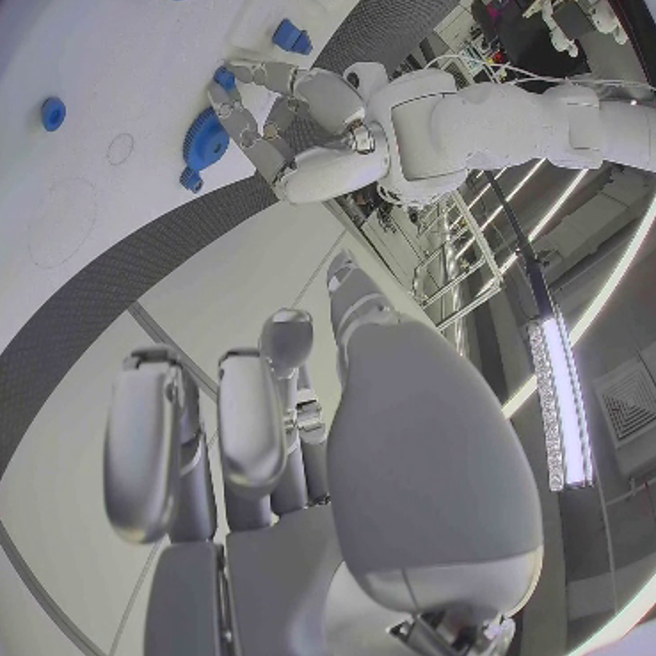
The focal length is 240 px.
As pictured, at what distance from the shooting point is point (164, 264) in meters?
0.32

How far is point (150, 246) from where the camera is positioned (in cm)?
25.7

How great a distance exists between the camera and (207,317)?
1024 mm

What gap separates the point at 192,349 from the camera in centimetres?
100.4

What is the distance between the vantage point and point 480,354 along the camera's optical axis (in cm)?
203.3

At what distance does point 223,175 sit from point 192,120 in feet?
0.40

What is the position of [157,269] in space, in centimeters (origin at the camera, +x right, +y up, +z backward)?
(-25.5, 7.5, -30.8)

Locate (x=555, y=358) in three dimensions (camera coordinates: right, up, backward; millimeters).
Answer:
(556, -44, -419)

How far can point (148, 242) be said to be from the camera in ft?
0.82

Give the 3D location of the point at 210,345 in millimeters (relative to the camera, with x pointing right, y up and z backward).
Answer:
(-542, -57, -1037)

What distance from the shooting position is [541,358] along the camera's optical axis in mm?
448

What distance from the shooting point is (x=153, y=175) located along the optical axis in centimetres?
18.8

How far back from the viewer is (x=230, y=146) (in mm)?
270
